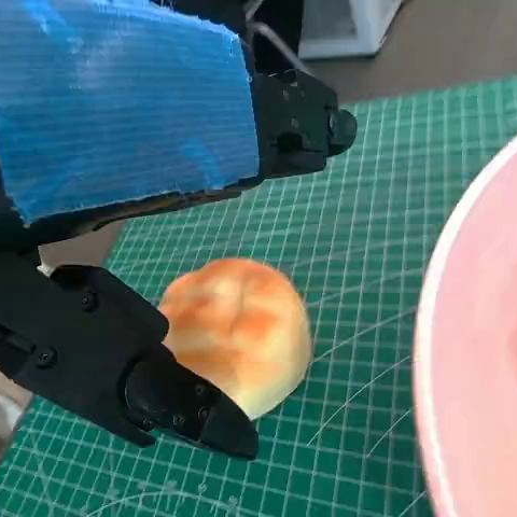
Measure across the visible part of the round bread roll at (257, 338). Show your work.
True size ≈ 7.2 cm
Edges: (180, 278), (304, 375)
Size in the image = sqrt((304 - 180)^2 + (375 - 278)^2) = 157 px
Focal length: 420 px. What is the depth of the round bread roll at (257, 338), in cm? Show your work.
Depth = focal length * true size / size in the image = 420 * 7.2 / 157 = 19.3 cm
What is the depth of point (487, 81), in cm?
26.3
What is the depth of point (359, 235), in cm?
23.2
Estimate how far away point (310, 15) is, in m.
1.431
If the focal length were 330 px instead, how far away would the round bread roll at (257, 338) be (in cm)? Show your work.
Depth = focal length * true size / size in the image = 330 * 7.2 / 157 = 15.1 cm
